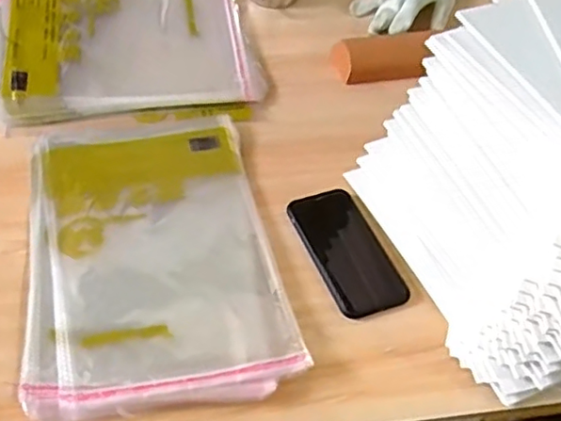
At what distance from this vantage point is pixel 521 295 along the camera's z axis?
0.53 meters

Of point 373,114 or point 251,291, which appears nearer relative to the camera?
point 251,291

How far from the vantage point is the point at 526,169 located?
1.711ft

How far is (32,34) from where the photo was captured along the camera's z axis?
2.434 ft

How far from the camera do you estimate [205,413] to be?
1.720ft

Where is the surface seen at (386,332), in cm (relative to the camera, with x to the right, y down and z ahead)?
(10.1, 12.2, 60.8)

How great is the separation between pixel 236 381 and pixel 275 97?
38.2 centimetres

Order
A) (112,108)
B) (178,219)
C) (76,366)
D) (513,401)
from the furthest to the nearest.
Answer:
1. (112,108)
2. (178,219)
3. (513,401)
4. (76,366)

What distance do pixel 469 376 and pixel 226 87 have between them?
42.9 centimetres

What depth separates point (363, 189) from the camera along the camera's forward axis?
70.2 cm

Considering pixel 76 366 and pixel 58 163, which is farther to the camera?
pixel 58 163

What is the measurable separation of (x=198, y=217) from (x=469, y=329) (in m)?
0.29

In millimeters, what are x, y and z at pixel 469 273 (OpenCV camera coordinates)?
(170, 61, 594)

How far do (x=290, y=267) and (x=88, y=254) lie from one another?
214 mm

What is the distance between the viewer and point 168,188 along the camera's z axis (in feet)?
2.17

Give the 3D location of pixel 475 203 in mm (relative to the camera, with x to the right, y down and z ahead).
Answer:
(171, -4, 583)

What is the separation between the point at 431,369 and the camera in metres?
0.60

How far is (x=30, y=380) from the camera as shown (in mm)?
493

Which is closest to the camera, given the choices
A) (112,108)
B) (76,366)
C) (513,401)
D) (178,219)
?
(76,366)

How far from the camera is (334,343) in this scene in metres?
0.59

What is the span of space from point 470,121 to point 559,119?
0.281 feet

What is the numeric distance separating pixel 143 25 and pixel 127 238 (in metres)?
0.33

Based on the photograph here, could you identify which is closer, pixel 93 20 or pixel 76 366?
pixel 76 366
